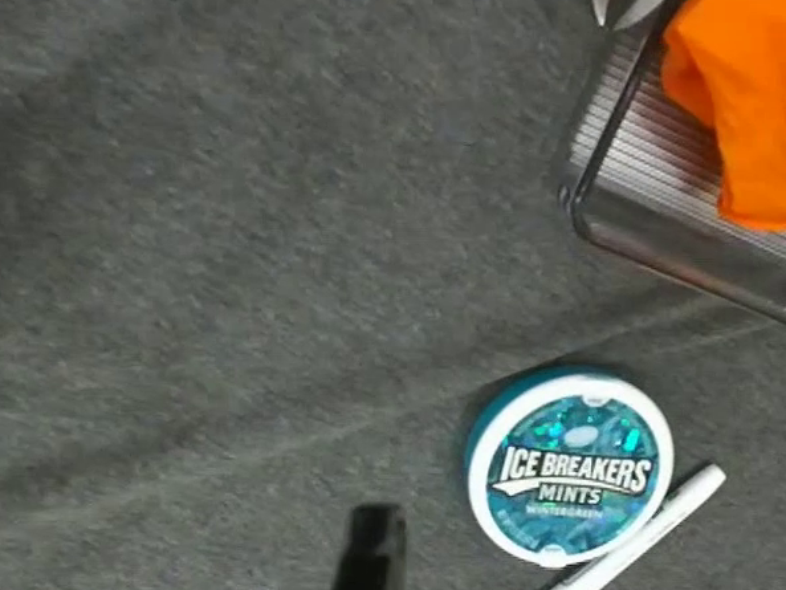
| the round white-and-blue mint tin at 571,444 breadth (cm) | 7.8 |
| camera-to-round white-and-blue mint tin at 571,444 distance (cm) | 35.6 |
